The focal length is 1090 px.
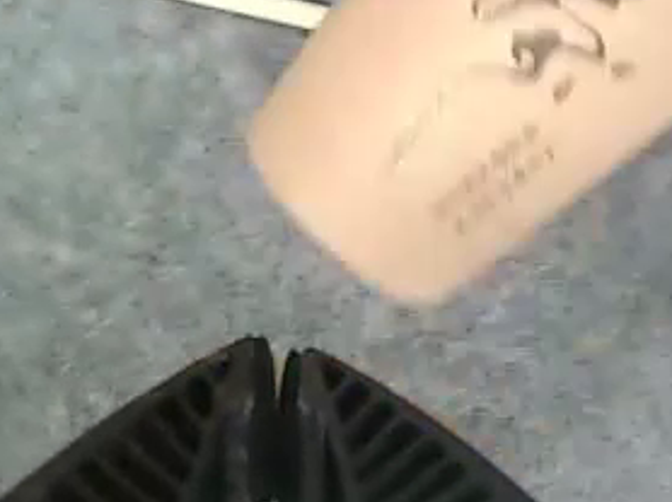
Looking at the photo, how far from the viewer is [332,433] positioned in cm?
11.7

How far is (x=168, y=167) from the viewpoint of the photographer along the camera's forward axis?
249 mm

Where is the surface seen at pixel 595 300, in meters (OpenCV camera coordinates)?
(0.068, 0.013, 0.290)

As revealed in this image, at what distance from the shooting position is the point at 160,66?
23.9cm

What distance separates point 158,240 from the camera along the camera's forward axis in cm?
25.6

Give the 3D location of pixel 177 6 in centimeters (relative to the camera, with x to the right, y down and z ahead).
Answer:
(-3.4, -5.3, 23.4)

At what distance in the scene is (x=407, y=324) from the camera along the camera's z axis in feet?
0.92

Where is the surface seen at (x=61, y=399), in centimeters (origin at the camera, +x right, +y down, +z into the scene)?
(-6.6, 3.6, 26.8)

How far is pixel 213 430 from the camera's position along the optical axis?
11.8cm

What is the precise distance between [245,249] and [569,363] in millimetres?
96

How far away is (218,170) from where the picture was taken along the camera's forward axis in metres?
0.25

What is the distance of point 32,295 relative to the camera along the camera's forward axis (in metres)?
0.26

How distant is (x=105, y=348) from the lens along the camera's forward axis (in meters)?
0.26
